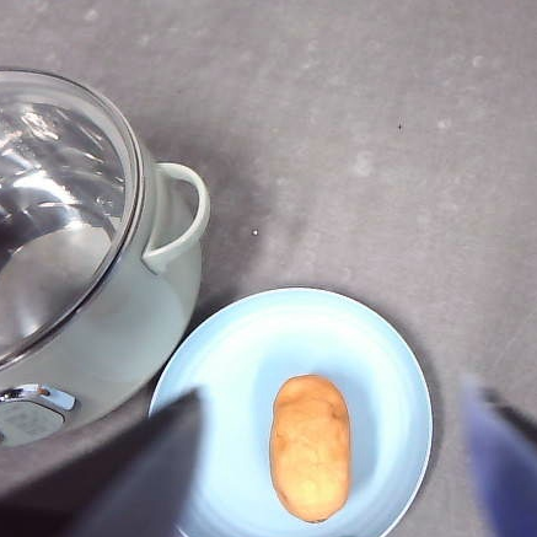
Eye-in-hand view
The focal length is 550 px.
the potato width estimate:
5.2 cm.
object length the potato:
9.3 cm.
the steamer distance from viewpoint:
34.3 cm.
